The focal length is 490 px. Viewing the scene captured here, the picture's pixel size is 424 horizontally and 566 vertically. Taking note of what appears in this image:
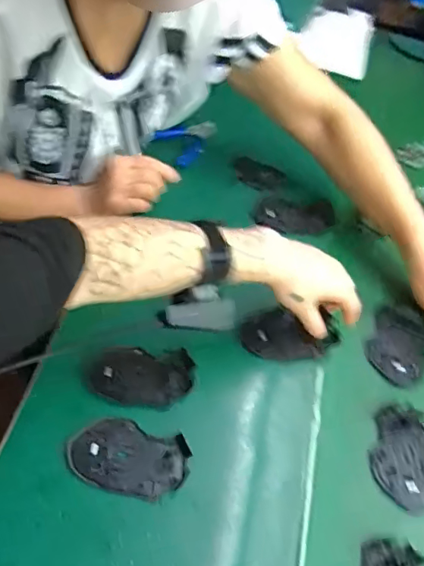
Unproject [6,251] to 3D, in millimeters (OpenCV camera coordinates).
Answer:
(-142, -22, 329)

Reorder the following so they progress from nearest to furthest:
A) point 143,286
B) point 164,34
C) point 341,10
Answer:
point 143,286 → point 164,34 → point 341,10

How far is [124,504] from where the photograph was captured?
0.41 m

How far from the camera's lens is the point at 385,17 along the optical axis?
138.8 cm

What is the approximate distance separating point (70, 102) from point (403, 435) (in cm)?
56.1

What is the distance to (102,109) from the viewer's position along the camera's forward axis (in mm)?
697

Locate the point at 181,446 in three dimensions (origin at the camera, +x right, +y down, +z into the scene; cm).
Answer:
(-2.9, 16.2, 46.3)

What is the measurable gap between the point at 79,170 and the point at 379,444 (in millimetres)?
531

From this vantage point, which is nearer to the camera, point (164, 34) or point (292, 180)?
point (164, 34)

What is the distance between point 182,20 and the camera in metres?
0.68

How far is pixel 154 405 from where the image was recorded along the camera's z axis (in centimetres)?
49.1

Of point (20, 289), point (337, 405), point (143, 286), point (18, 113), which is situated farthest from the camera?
point (18, 113)

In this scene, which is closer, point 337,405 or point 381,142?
point 337,405

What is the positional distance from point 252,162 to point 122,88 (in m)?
0.22

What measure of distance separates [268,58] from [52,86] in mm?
282

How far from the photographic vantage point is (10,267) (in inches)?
13.16

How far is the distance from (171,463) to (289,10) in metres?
0.99

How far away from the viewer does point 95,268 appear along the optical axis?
379 millimetres

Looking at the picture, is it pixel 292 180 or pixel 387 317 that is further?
pixel 292 180

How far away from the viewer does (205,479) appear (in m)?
0.45

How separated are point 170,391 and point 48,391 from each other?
12.7cm

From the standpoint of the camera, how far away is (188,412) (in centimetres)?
49.1

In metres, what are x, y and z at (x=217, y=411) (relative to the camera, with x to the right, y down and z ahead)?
(0.006, 0.135, 0.501)
